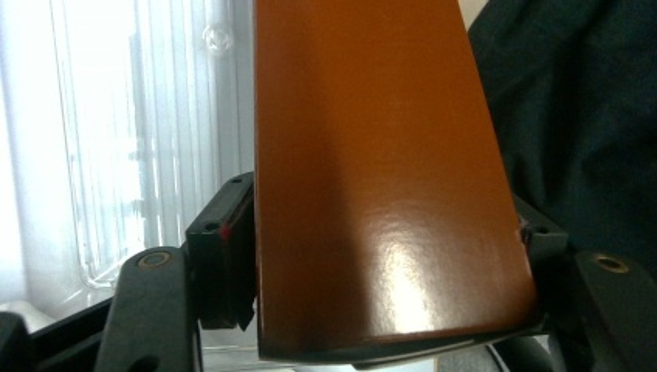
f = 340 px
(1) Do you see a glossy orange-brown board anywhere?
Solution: Yes
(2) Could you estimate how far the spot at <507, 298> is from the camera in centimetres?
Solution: 6.9 centimeters
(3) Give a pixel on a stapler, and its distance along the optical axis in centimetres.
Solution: Not found
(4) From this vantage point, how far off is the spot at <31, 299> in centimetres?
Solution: 17.7 centimeters
